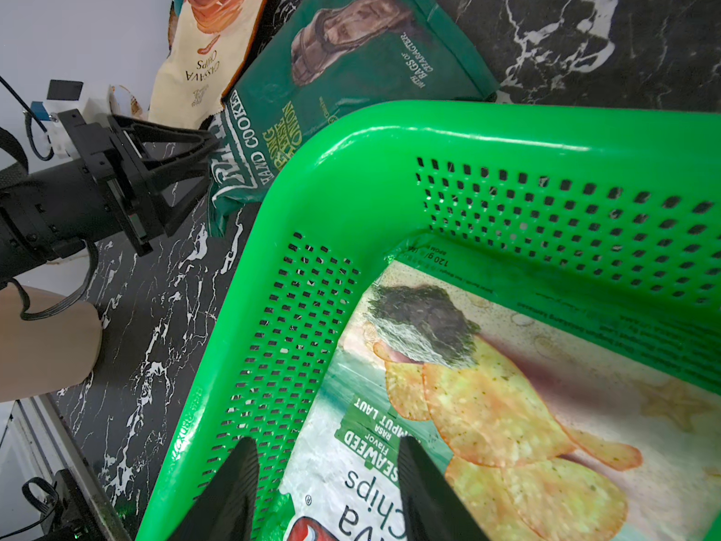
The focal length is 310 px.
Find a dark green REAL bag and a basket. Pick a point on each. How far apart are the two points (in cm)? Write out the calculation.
Dark green REAL bag: at (361, 51), depth: about 25.7 cm
Basket: at (621, 207), depth: about 11.4 cm
Gap across the image: about 17.0 cm
Depth gap = 25.7 - 11.4 = 14.3 cm
Distance = sqrt(gap across the image^2 + depth gap^2) = sqrt(17.0^2 + 14.3^2) = 22.2 cm
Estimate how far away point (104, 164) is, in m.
0.224
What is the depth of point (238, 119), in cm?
30.1
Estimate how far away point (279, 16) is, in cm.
36.5
